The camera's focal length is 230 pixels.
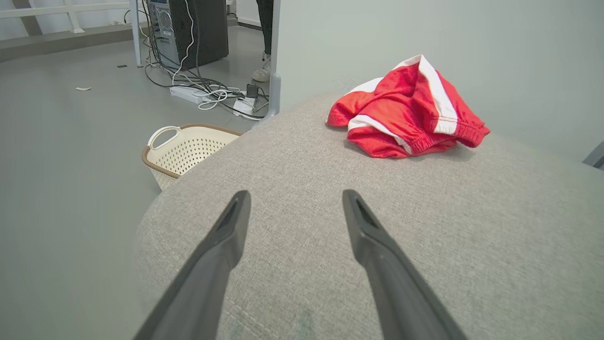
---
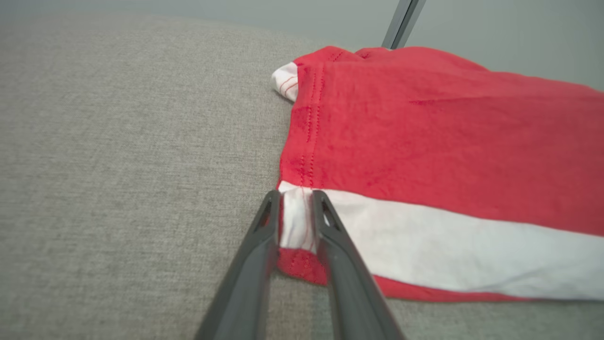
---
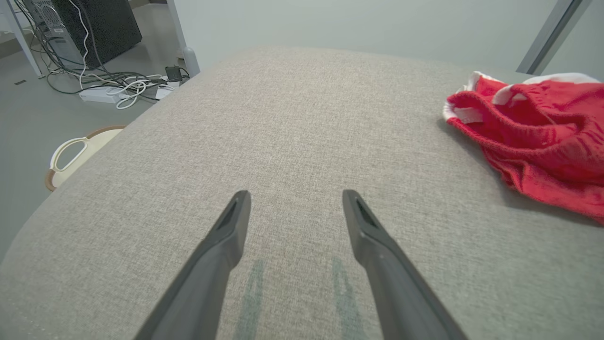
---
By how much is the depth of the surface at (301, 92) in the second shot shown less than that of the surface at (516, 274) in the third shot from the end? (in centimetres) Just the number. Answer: 3
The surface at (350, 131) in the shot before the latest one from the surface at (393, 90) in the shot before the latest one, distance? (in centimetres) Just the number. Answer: 4
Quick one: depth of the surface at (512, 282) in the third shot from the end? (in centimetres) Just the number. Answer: 17
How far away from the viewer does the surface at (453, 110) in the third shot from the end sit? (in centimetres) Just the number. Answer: 26
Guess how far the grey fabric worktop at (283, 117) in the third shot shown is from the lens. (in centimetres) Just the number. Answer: 23
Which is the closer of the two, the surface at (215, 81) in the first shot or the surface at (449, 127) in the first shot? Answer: surface at (449, 127) in the first shot
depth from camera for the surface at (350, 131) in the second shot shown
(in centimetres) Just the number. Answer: 12
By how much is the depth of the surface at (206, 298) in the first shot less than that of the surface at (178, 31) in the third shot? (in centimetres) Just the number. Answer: 62
